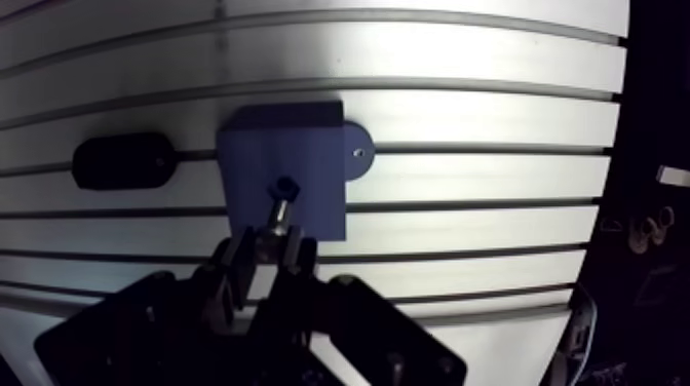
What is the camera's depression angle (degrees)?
65

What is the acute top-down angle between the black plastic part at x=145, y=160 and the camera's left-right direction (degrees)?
1

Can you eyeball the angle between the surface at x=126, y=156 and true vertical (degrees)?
72

